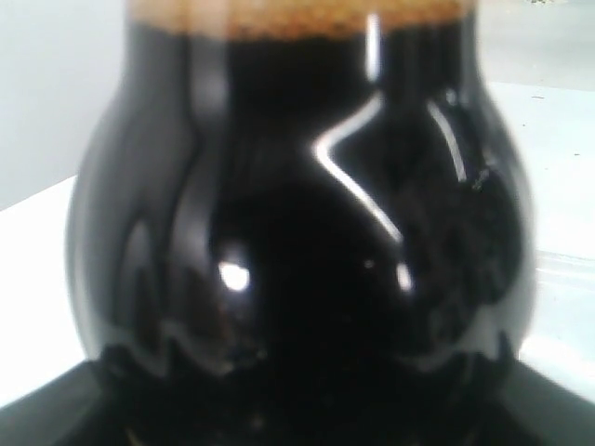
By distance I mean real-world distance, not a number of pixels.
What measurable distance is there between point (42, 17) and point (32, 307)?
26.6 cm

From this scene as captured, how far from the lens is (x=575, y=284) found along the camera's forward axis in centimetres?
28.1

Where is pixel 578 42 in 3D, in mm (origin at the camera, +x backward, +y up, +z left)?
(-748, 259, -458)

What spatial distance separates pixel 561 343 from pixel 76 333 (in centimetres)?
26.1

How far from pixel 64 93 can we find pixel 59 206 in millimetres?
126

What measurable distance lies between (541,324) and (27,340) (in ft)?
0.928

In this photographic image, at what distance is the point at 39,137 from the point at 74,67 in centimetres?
7.4

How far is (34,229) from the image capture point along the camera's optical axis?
345mm

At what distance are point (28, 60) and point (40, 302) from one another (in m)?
0.237

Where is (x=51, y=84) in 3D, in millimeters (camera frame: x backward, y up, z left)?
(-422, 108, 223)

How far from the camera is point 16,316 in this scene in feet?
0.880

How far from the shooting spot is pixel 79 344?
250 mm

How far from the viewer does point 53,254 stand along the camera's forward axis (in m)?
0.319

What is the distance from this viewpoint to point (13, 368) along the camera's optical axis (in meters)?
0.236

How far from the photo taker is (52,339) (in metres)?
0.253

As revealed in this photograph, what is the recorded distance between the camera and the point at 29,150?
42.0 cm

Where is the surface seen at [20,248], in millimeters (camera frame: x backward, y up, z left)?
(-324, -32, 193)

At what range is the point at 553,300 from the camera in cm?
27.1
